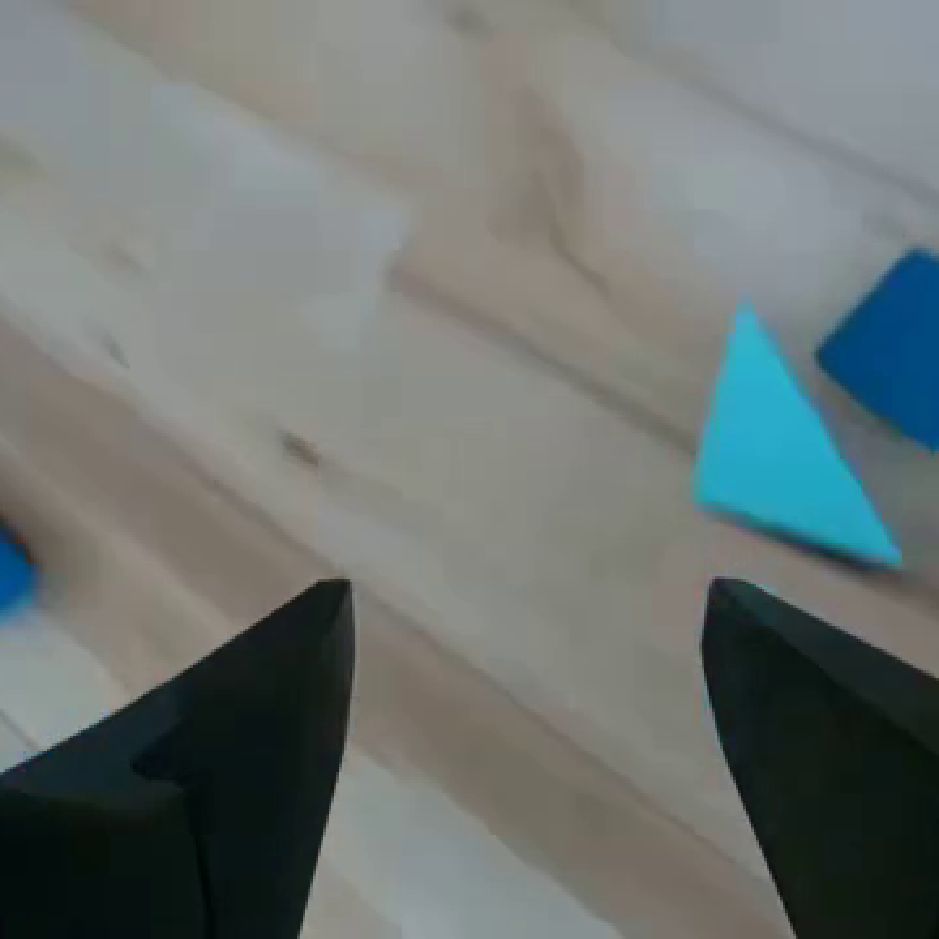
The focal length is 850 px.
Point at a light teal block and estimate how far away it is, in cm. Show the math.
Location: (770, 473)
Endpoints: (704, 505), (825, 432)
Span in pixels = sqrt((825 - 704)^2 + (505 - 432)^2) = 141 px
Physical span ≈ 2.6 cm
Distance = focal length * physical span / span in pixels = 850 * 2.6 / 141 = 15.7 cm
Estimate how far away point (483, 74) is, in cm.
21.1
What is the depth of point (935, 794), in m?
0.062
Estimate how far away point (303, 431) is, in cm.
24.0
